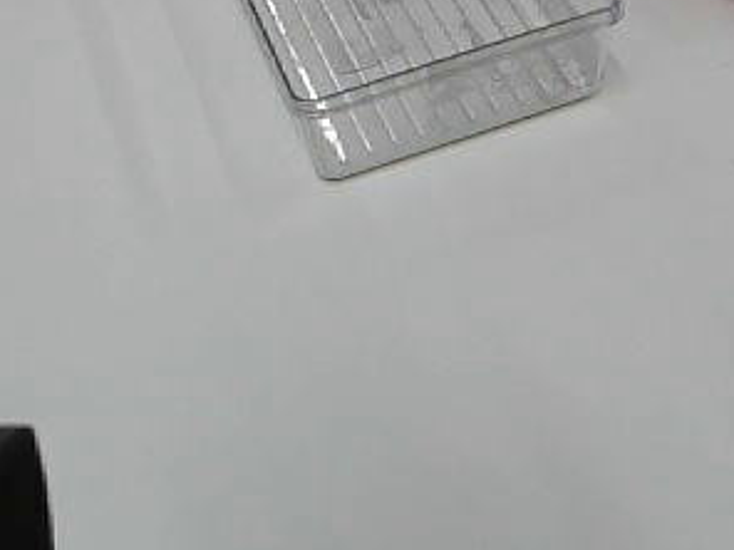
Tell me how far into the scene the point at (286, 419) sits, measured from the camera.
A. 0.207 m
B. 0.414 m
B. 0.414 m
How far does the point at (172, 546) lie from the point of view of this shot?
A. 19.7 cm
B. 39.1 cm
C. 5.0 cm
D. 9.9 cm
B. 39.1 cm
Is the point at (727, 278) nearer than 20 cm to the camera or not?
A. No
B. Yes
A. No
